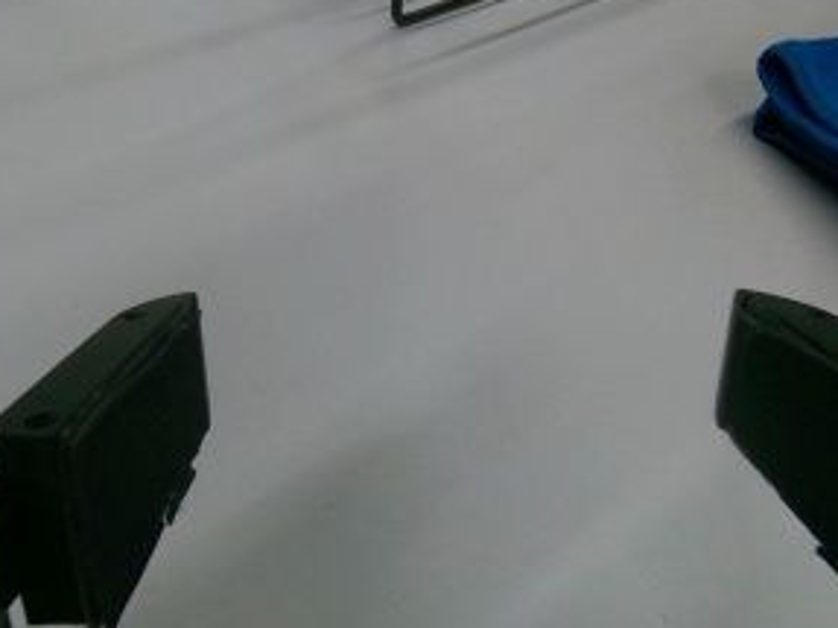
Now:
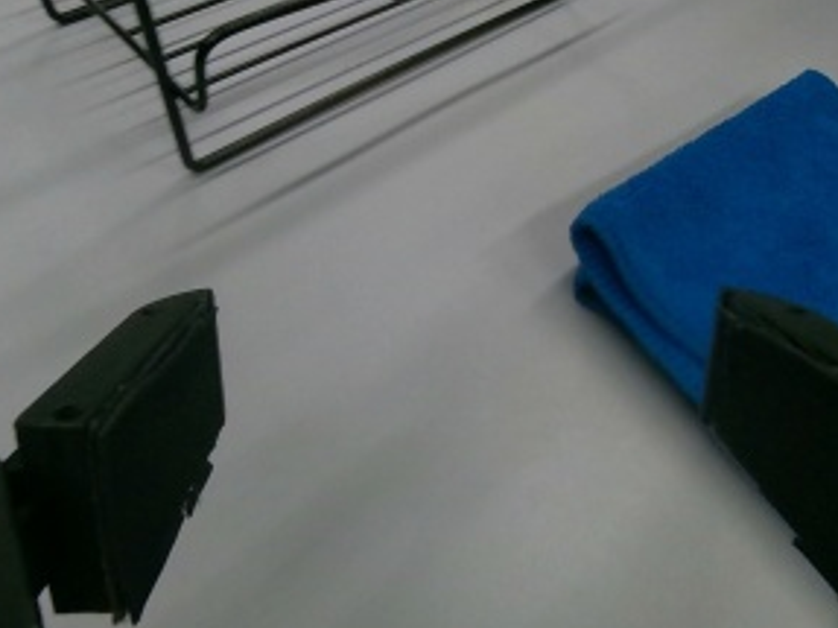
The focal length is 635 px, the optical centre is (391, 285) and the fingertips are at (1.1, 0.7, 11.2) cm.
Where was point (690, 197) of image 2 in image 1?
out of view
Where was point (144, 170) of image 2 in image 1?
[355, 22]
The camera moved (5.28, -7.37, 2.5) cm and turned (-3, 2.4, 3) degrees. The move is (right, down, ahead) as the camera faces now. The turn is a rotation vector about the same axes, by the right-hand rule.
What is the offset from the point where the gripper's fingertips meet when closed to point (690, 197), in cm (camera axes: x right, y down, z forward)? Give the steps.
Match in image 1: out of view, so can't triangulate
Depth ≈ 20.0 cm
Right of the camera = (x - centre x) × depth / focal length = (690 - 391) × 20.0 / 635 = 9.4 cm
Down from the camera = (y - centre y) × depth / focal length = (197 - 285) × 20.0 / 635 = -2.8 cm
From the fingertips = (right, down, depth) - fingertips = (9.4, -2.8, 20.0) - (1.1, 0.7, 11.2) = (8.3, -3.5, 8.8) cm
If I closed now, would that point be between the fingertips? no
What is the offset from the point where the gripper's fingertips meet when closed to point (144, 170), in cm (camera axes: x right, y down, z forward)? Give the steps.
Match in image 1: (355, 22)
Lens distortion: small
Corrected for the turn = (355, 22) rotated by (3, -2.4, -3) degrees = (312, -16)
Shift in y = -16 - 170 = -186 px
Pixels from centre = -16 - 285 = -301 px
Depth = (focal length × move down - pixels from centre × move ahead) / shift = (635 × (-7.37) - (-301) × 2.5) / (-186) = (-4679.95 - (-752.5)) / (-186) = -3927.45 / (-186) = 21.1 cm
Right of the camera = (x - centre x) × depth / focal length = (144 - 391) × 21.1 / 635 = -8.2 cm
Down from the camera = (y - centre y) × depth / focal length = (170 - 285) × 21.1 / 635 = -3.8 cm
From the fingertips = (right, down, depth) - fingertips = (-8.2, -3.8, 21.1) - (1.1, 0.7, 11.2) = (-9.3, -4.5, 9.9) cm
If I closed now, would that point be between the fingertips? no
